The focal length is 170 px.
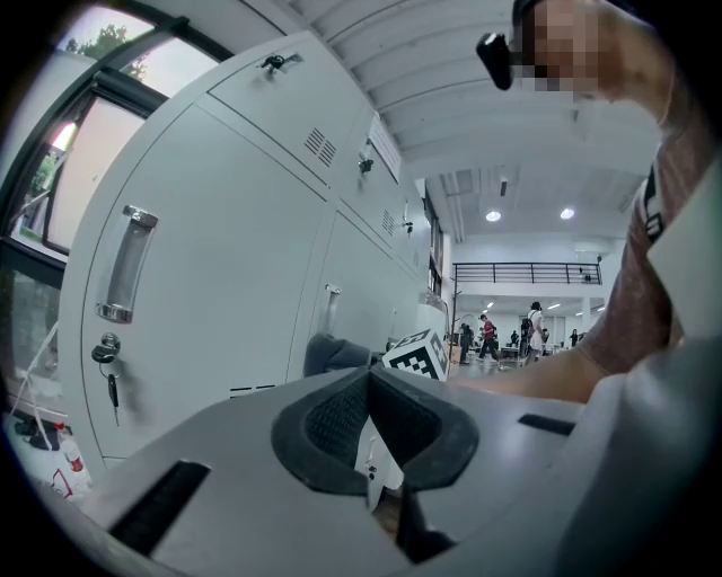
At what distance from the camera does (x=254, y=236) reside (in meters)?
0.194

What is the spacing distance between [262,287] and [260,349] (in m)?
0.084

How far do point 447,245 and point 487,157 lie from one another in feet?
17.765

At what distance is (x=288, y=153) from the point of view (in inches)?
8.57

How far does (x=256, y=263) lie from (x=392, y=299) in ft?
1.340

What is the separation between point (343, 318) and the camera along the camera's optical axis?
0.344 m

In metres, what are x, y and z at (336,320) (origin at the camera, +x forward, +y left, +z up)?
(0.327, 0.052, -0.066)

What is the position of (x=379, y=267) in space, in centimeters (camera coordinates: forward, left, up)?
(46.3, -4.4, 5.4)

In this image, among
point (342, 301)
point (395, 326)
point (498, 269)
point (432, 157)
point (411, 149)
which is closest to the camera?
point (342, 301)

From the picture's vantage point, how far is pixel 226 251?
166 mm

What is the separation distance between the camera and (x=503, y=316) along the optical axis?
191.94 inches

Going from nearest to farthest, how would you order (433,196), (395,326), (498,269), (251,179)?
1. (251,179)
2. (395,326)
3. (433,196)
4. (498,269)

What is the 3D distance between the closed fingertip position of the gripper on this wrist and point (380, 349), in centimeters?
39.1

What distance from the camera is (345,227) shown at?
34.2cm

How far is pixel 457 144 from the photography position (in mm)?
1222

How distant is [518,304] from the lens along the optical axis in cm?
463.3

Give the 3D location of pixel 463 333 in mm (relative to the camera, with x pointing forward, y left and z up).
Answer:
(4722, -3066, -1414)

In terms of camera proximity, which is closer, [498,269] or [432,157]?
[432,157]

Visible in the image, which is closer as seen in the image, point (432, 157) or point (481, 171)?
point (432, 157)

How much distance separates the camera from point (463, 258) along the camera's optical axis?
19.625 feet

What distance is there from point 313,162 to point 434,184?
5242mm

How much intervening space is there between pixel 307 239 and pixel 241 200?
0.115 meters

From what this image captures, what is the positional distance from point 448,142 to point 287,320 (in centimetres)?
203.5

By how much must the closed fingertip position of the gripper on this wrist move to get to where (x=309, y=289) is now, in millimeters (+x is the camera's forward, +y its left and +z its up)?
(162, 96, 50)

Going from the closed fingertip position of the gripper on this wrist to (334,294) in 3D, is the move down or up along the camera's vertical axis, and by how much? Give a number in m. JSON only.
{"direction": "up", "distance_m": 0.039}

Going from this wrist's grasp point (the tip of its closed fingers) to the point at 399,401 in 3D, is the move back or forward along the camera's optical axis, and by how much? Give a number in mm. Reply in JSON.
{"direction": "back", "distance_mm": 35}

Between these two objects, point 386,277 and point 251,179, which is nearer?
point 251,179
